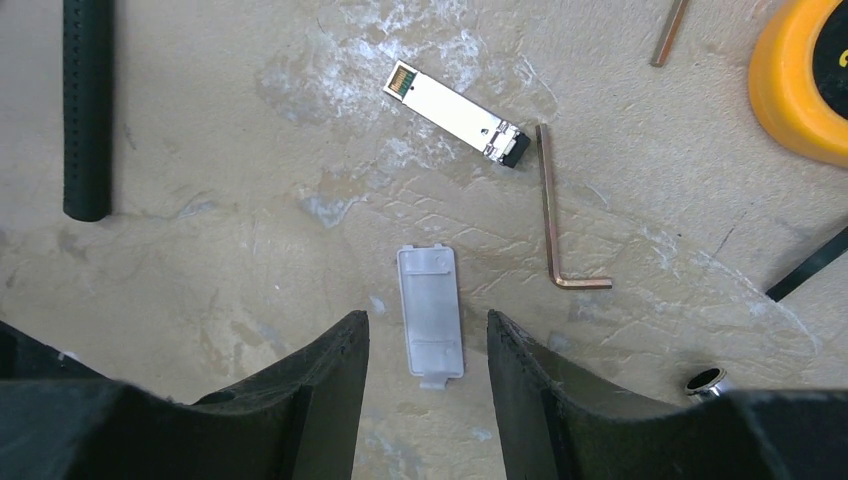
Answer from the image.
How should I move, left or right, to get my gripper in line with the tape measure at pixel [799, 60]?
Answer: Right.
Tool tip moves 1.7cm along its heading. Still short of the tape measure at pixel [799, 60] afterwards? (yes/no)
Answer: Yes.
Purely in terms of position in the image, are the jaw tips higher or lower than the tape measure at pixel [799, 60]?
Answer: Lower.
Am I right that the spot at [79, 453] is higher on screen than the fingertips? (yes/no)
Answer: No.
